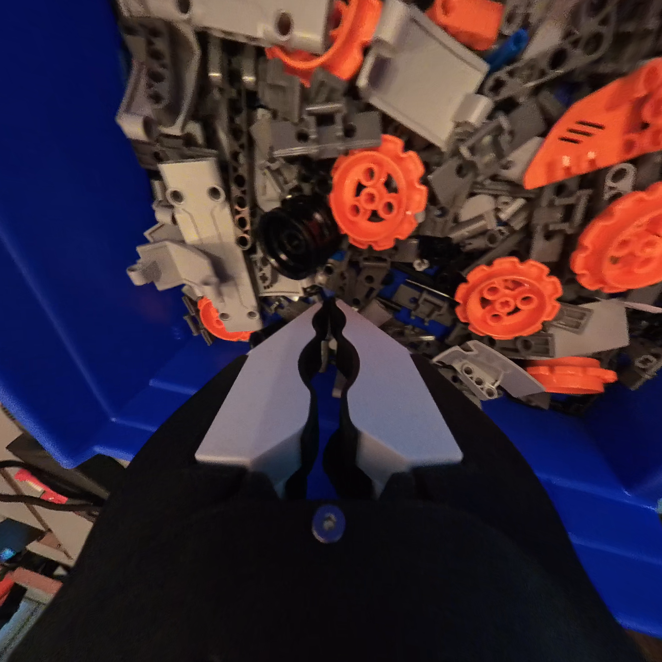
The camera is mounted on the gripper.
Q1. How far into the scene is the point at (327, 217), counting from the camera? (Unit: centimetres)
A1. 11.3 centimetres

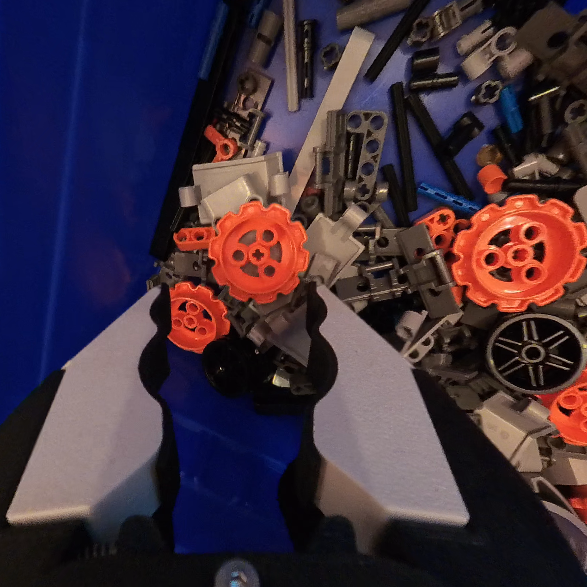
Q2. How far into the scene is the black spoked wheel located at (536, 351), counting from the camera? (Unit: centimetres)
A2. 15.6 centimetres

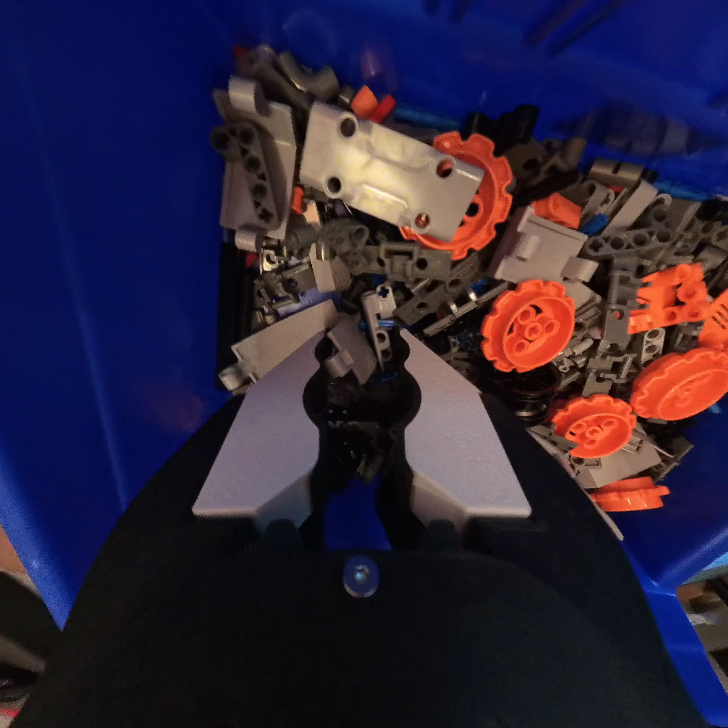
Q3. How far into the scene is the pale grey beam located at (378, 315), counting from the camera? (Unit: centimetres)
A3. 13.5 centimetres

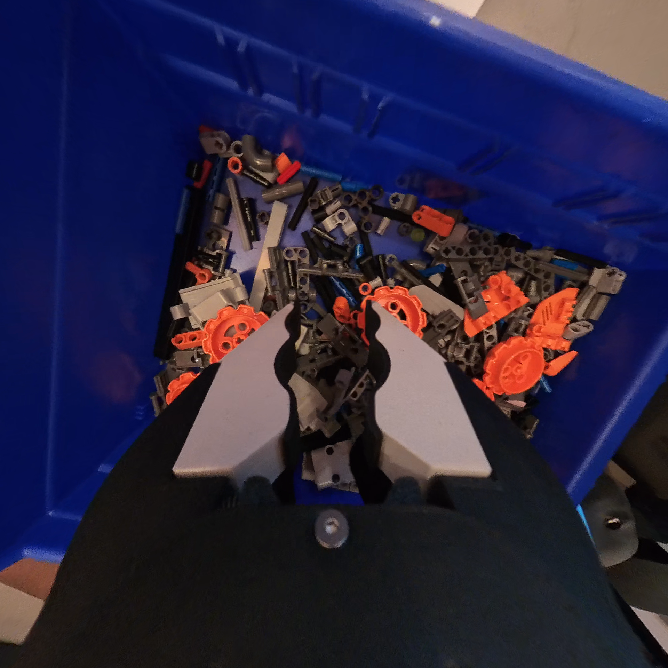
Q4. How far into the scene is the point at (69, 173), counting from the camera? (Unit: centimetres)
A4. 9.2 centimetres

